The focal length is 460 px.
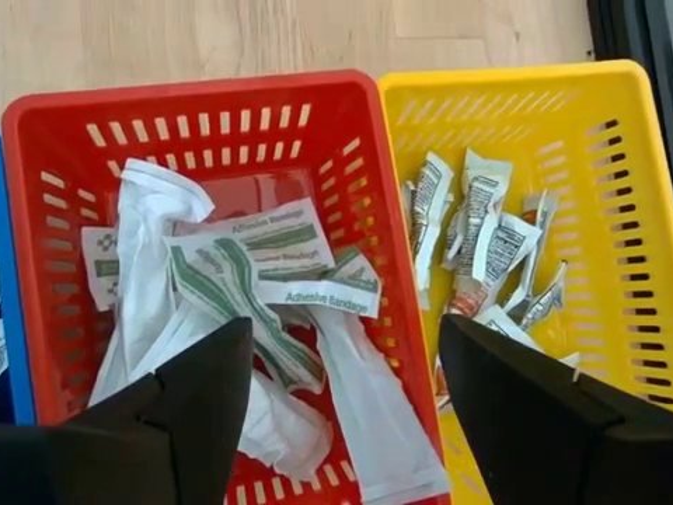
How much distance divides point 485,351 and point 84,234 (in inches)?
5.25

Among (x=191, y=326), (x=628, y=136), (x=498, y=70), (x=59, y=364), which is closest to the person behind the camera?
(x=59, y=364)

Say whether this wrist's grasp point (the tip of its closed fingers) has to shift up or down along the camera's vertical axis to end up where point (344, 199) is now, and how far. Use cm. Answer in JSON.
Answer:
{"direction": "up", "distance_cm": 3.9}

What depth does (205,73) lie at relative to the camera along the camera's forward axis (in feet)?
0.64

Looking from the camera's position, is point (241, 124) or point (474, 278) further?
point (474, 278)

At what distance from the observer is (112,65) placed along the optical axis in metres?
0.18

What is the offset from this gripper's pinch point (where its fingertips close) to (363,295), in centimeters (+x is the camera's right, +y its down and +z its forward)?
(0.7, -0.5, 4.0)

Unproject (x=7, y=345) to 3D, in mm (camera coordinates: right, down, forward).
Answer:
(-89, 25, 114)

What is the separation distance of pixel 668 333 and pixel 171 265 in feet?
0.61

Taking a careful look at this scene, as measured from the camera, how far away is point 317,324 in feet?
0.53

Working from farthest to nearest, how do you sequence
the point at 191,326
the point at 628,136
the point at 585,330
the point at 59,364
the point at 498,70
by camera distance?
the point at 585,330 > the point at 628,136 > the point at 498,70 > the point at 191,326 > the point at 59,364

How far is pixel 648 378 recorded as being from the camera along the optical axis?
194 mm

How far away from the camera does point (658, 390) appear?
0.19 m

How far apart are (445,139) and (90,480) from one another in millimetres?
192

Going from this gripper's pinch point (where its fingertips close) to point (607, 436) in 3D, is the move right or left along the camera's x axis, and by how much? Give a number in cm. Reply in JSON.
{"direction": "right", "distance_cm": 3.2}

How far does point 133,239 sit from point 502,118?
154 millimetres

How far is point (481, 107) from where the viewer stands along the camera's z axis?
0.598 ft

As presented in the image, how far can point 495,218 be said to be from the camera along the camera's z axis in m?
0.20

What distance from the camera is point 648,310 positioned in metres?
0.19

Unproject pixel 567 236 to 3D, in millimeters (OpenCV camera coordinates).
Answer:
(104, -7, 214)

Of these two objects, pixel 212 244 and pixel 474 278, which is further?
pixel 474 278

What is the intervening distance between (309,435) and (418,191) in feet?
0.36

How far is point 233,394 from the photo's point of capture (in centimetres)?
8.4

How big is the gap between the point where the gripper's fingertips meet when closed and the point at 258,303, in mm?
43

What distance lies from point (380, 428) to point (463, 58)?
17.9cm

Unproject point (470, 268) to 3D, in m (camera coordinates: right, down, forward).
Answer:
(0.057, 0.007, 0.199)

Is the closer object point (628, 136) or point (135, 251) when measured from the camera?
point (135, 251)
